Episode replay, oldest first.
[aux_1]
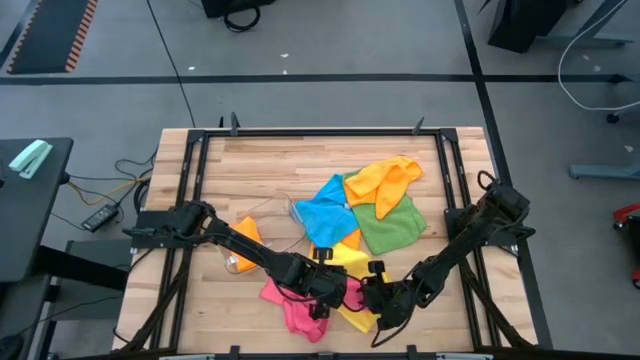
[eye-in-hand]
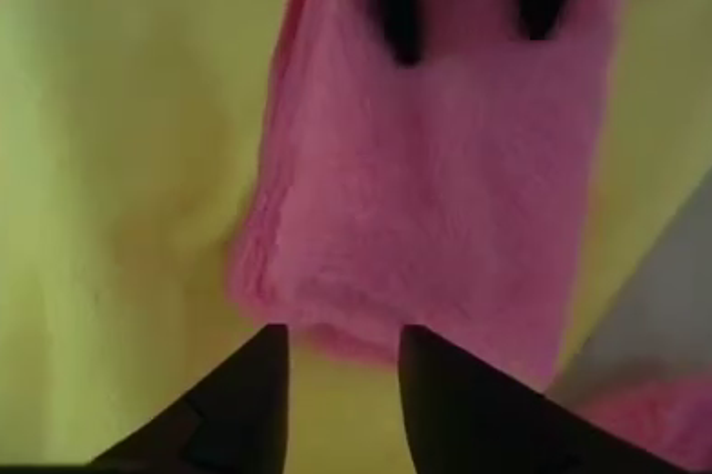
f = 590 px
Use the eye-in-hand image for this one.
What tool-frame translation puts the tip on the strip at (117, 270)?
The end effector reaches the strip at (117, 270) with its fingertips after moving 2.2 inches to the left, 0.1 inches up and 1.7 inches forward.
